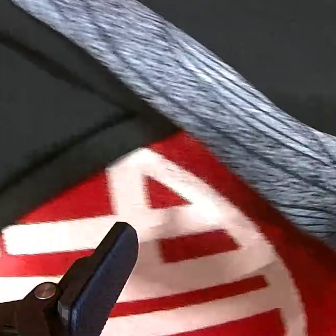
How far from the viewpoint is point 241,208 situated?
166 mm

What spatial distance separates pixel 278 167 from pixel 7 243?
0.495 ft

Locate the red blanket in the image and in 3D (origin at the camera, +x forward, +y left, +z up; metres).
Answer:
[191, 329], at (0.160, -0.008, -0.090)

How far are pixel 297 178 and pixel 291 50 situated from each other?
77mm

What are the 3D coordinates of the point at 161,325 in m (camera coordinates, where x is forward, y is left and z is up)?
(0.159, 0.007, -0.085)

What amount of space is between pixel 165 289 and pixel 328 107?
5.49 inches

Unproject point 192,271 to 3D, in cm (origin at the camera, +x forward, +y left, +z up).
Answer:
(16.2, -1.1, -5.5)

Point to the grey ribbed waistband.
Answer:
(216, 108)

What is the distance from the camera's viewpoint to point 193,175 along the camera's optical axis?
0.537ft

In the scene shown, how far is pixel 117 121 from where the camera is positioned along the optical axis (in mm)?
160

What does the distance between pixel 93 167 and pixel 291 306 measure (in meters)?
0.14

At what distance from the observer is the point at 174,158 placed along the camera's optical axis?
0.534 feet

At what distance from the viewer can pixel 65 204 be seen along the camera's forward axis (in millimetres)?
157

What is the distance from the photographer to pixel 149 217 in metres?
0.16

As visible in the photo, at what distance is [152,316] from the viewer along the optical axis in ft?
0.52

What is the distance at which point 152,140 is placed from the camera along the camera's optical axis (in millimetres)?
162
